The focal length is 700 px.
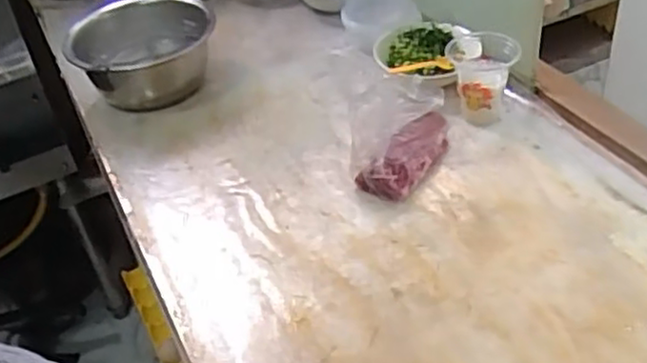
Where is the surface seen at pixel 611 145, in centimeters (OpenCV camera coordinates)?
(33.9, -4.3, 82.1)

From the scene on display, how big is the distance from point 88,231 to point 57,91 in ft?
1.198

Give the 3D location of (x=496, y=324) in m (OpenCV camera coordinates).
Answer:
(0.162, 0.134, 0.656)

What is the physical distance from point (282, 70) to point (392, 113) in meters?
0.277

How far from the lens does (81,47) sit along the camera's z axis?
1.005 m

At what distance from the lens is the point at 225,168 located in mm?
880

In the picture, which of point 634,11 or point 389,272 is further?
point 634,11

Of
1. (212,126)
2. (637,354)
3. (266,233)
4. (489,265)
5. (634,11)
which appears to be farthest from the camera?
(634,11)

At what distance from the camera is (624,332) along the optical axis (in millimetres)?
633

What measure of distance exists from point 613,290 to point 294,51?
586mm

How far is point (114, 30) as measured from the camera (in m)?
1.013

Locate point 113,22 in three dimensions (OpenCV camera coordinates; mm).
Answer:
(-301, -229, 1017)

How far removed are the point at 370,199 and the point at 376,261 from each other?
9.9cm

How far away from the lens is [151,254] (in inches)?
30.50

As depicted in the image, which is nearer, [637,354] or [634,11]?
[637,354]

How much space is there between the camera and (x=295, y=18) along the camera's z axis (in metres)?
1.160

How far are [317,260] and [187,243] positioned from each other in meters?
0.156

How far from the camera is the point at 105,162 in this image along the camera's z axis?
3.013 feet

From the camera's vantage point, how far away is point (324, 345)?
2.154 feet

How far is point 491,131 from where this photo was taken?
2.860 ft

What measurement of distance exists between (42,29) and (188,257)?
714 mm

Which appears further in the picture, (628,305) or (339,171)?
(339,171)

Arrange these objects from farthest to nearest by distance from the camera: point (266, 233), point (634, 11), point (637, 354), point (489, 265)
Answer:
point (634, 11)
point (266, 233)
point (489, 265)
point (637, 354)
